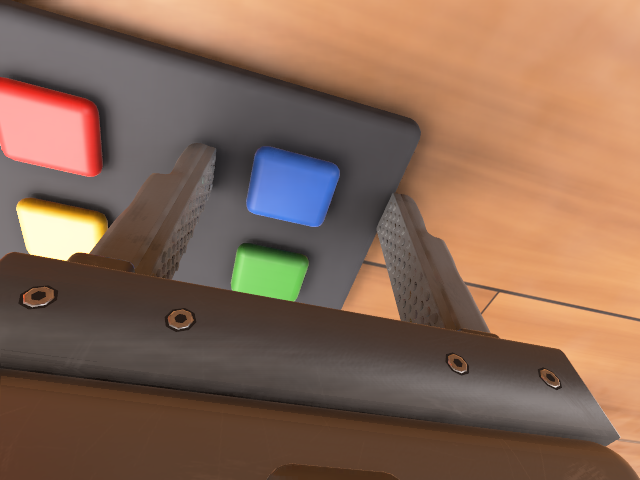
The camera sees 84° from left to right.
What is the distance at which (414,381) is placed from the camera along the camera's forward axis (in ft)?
0.20

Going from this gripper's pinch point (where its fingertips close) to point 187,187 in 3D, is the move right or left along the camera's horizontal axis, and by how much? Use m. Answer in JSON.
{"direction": "left", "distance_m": 0.034}

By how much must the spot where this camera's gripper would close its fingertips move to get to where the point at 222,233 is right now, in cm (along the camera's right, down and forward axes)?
(-3.7, 1.8, 1.2)

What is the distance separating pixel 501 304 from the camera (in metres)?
0.22

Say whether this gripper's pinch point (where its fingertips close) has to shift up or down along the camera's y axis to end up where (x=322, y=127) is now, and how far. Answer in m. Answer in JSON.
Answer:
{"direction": "up", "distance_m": 0.022}

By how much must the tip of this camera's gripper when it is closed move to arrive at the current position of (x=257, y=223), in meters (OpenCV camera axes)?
(-0.021, 0.013, 0.009)

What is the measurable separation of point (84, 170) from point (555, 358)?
159mm

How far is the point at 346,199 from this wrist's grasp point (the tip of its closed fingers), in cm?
1.9

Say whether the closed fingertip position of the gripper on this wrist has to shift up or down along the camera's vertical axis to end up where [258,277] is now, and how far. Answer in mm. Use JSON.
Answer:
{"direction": "down", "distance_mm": 38}

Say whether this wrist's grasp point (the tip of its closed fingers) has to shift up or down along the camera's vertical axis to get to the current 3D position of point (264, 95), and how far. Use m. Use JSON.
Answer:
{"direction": "up", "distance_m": 0.031}

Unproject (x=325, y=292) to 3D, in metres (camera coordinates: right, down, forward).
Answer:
(0.003, 0.028, 0.187)

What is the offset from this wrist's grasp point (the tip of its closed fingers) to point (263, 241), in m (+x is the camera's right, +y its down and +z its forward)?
(-0.019, 0.021, 0.015)

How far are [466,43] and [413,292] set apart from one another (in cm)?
9.5

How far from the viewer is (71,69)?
12.1 cm

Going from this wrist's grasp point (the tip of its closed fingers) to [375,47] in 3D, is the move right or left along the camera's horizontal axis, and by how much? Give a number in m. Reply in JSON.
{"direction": "right", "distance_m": 0.028}

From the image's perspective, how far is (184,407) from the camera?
4.7 centimetres

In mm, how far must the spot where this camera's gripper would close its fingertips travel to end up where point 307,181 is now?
13

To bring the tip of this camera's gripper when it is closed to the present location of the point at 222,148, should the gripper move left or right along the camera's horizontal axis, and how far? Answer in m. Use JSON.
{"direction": "left", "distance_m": 0.031}

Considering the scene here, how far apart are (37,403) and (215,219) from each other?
120mm

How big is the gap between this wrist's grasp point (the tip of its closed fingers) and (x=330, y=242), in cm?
3.0
